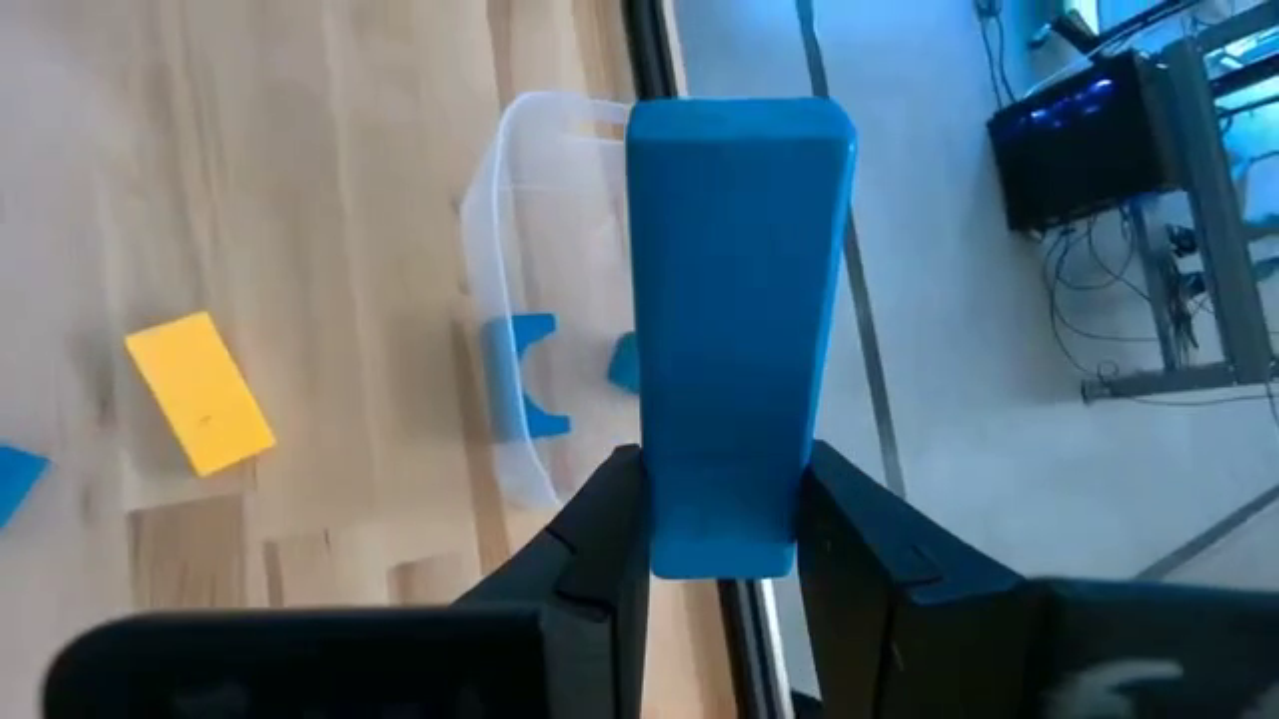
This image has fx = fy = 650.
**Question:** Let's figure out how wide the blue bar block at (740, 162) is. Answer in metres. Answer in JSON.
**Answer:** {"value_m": 0.024}

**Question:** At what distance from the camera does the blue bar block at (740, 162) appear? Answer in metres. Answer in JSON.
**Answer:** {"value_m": 0.071}

